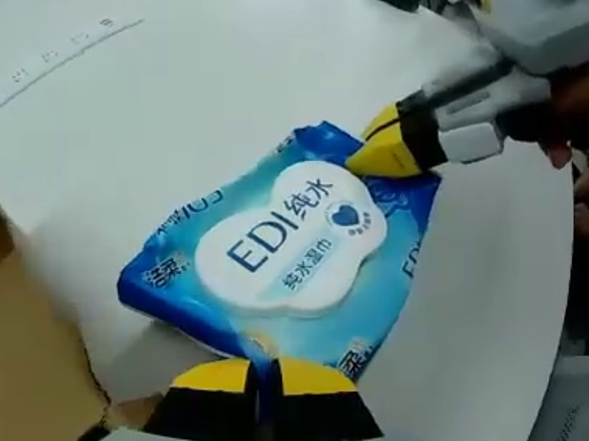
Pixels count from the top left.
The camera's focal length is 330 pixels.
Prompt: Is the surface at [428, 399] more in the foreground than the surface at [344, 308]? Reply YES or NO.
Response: NO.

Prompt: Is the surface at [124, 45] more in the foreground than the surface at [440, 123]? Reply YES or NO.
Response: NO.

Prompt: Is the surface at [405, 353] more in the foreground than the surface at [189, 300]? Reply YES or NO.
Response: NO.

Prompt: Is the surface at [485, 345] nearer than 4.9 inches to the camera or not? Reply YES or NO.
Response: NO.

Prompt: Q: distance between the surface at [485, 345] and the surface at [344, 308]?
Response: 5.6 inches.

